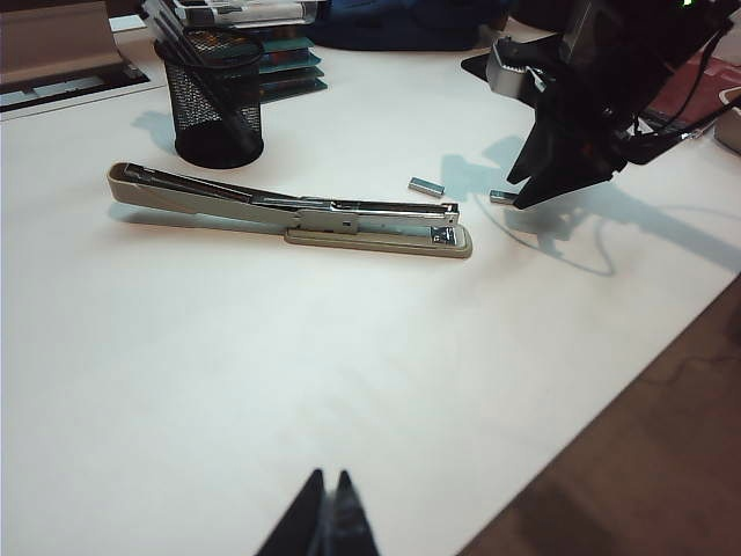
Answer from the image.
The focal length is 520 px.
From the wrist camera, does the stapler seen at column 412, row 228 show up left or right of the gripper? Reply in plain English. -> Aligning the TCP with the stapler seen at column 412, row 228 requires a shift to the right.
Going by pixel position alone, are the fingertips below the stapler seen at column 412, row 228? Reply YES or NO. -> YES.
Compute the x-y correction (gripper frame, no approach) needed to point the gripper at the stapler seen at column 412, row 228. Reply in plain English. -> To line the gripper up with the stapler seen at column 412, row 228 in its own frame, it should move 33 mm right and 100 mm down.
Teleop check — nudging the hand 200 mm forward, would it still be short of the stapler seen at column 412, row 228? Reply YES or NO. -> YES
